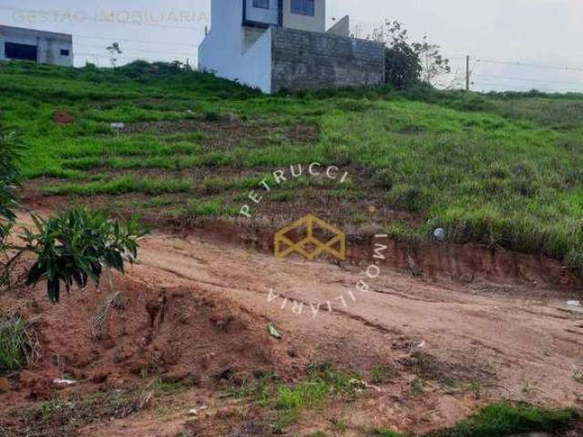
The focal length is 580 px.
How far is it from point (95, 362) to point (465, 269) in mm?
4409

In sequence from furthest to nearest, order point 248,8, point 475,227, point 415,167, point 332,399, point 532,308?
1. point 248,8
2. point 415,167
3. point 475,227
4. point 532,308
5. point 332,399

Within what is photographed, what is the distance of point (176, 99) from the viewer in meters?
15.4

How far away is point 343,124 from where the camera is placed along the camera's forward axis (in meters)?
12.2

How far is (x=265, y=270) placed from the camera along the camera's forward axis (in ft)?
20.5

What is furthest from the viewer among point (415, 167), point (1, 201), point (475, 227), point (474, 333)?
point (415, 167)

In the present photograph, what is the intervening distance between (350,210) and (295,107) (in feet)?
23.7

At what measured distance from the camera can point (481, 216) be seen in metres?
7.21

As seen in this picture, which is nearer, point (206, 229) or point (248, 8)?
point (206, 229)

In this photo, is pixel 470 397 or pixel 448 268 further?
pixel 448 268

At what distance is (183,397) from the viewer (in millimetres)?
3830

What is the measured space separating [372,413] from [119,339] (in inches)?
83.8

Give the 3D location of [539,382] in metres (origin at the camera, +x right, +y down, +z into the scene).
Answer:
(1.81, 1.20, 4.19)

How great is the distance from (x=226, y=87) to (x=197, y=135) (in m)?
8.07

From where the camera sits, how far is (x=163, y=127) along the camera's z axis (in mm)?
12109

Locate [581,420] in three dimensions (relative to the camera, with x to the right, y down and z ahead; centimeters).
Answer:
(189, 131, 375)

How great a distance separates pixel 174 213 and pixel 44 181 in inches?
99.8

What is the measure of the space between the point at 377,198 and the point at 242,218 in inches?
84.4

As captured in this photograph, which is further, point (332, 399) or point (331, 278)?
point (331, 278)

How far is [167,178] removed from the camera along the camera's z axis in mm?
8805

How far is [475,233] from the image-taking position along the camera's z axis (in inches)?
280

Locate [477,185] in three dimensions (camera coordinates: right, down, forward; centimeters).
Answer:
(274, -49, 845)

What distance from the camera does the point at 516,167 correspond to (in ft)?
31.0
